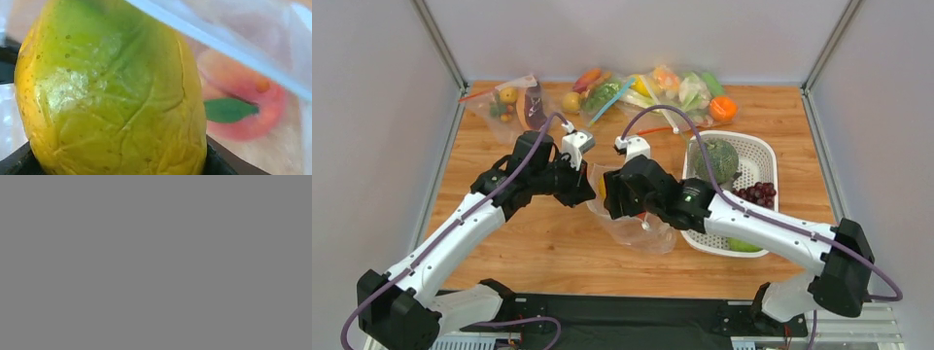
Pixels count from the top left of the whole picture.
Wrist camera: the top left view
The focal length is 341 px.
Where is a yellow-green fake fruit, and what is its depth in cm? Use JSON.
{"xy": [114, 126], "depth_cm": 9.3}
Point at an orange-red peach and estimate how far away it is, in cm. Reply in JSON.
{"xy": [246, 98], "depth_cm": 29.7}
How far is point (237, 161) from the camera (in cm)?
11.0
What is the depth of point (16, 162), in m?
0.107
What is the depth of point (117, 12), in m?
0.097
